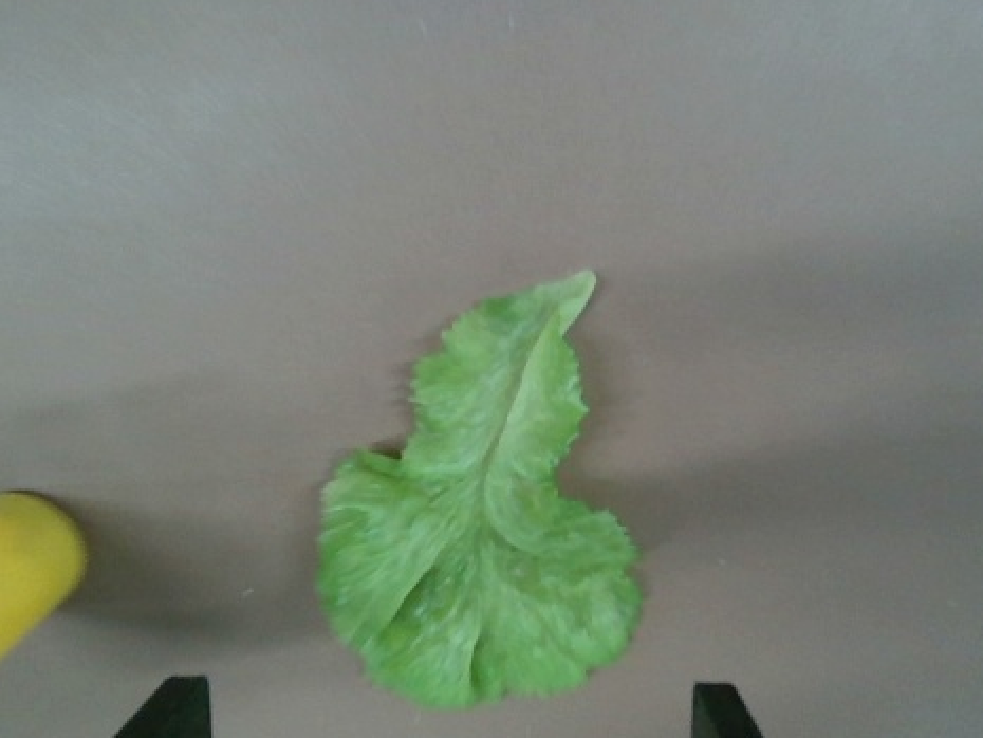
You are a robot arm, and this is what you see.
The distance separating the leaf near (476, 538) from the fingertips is 12.8 cm.
